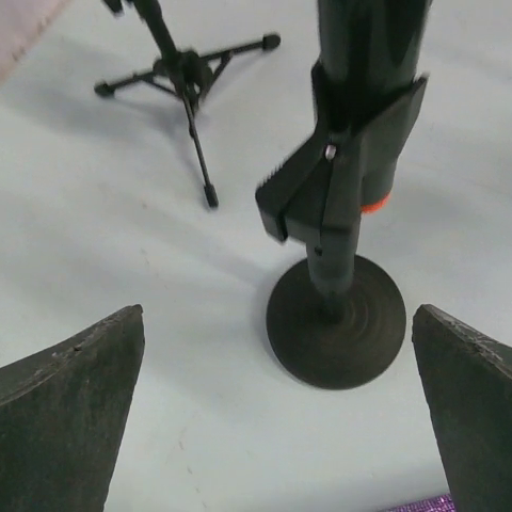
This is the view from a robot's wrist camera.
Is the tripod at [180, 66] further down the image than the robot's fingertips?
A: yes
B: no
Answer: B
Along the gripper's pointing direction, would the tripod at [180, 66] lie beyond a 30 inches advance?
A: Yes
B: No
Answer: B
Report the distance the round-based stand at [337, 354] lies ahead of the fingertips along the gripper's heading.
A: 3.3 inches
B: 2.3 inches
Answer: A
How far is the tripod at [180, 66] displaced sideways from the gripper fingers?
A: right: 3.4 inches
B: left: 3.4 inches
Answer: B
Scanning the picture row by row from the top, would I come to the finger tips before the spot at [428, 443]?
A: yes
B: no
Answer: A
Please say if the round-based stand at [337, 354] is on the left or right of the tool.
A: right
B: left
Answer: A
